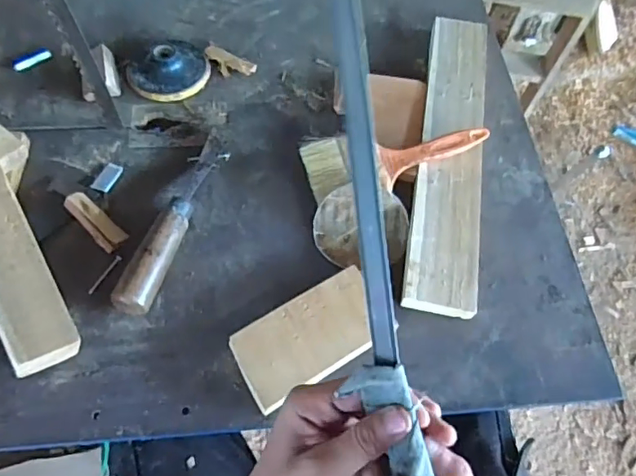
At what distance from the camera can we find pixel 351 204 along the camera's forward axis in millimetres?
521

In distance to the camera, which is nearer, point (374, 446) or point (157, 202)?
point (374, 446)

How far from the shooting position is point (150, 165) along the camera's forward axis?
549 mm

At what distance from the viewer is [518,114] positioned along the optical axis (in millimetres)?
607

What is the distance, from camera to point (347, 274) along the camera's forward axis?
0.48 metres

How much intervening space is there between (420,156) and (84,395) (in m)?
0.38

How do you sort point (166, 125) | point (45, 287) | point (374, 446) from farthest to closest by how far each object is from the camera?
point (166, 125)
point (45, 287)
point (374, 446)

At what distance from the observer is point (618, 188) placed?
158.4 cm

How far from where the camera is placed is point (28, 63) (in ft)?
1.97

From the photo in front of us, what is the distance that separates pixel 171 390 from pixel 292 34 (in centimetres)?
45.3

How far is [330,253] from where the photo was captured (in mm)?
508

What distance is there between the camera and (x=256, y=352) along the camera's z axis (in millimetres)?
444

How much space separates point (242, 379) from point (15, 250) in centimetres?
21.0

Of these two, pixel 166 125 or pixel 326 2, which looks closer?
pixel 166 125

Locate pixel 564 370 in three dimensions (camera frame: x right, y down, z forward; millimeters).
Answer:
(220, 119, 463)

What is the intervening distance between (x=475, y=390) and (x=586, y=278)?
3.693 ft

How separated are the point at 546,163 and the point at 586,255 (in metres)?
0.34

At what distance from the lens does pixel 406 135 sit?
56.7 centimetres

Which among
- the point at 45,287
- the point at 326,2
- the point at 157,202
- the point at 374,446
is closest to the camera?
the point at 374,446

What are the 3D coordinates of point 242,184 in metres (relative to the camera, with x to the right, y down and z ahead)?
(-0.079, -0.056, 0.544)

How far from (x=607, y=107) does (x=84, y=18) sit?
1.67m

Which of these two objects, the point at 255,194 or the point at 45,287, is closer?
the point at 45,287

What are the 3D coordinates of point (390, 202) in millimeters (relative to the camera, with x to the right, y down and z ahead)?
(73, -36, 522)
